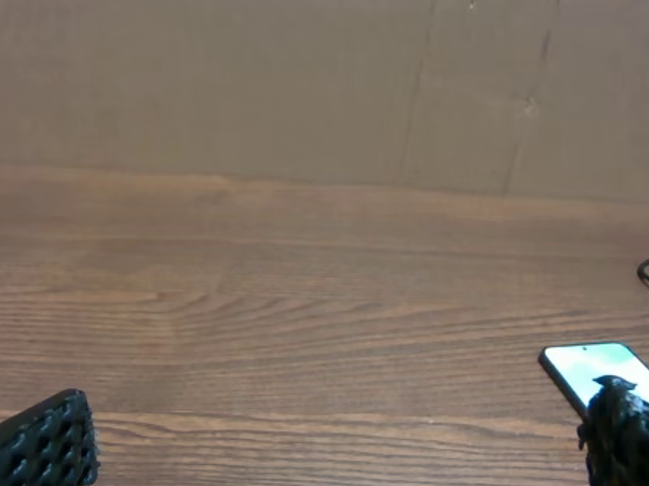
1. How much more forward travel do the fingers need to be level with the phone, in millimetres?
208
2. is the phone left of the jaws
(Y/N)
N
